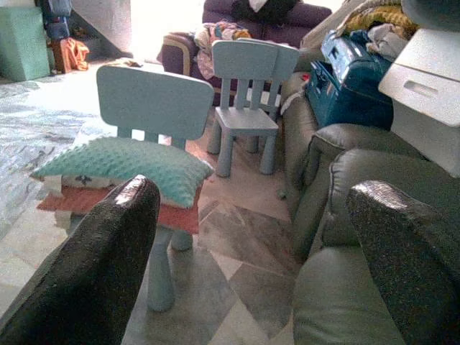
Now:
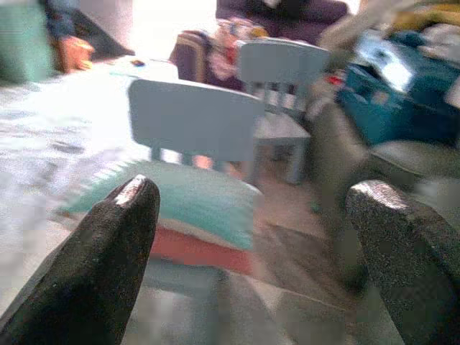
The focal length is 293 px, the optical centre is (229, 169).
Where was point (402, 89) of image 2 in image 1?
[341, 79]
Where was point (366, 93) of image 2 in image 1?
[321, 86]
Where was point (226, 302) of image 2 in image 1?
[187, 271]
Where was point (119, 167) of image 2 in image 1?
[87, 141]
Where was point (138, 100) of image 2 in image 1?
[106, 84]
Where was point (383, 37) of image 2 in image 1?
[337, 35]
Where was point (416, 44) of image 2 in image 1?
[364, 42]
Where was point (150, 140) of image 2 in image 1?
[116, 120]
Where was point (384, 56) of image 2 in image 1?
[335, 52]
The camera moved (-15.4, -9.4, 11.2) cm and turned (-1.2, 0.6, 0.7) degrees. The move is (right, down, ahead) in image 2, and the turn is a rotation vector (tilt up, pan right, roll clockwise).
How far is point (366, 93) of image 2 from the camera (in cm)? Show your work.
In image 1: (321, 86)
Lens distortion: small
Corrected for the turn = (321, 86) rotated by (1.2, -0.6, -0.7) degrees = (317, 79)
Parallax in x = 317 - 366 = -49 px
Pixels from centre = 317 - 229 = 88 px
Depth = (focal length * move right - pixels from centre * move ahead) / parallax = (293 * (-15.4) - 88 * 11.2) / (-49) = (-4512.2 - 985.6) / (-49) = -5497.8 / (-49) = 112.2 cm
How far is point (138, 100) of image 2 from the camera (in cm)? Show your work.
In image 1: (106, 84)
Lens distortion: small
Corrected for the turn = (106, 84) rotated by (1.2, -0.6, -0.7) degrees = (101, 78)
Parallax in x = 101 - 138 = -37 px
Pixels from centre = 101 - 229 = -128 px
Depth = (focal length * move right - pixels from centre * move ahead) / parallax = (293 * (-15.4) - (-128) * 11.2) / (-37) = (-4512.2 - (-1433.6)) / (-37) = -3078.6 / (-37) = 83.2 cm
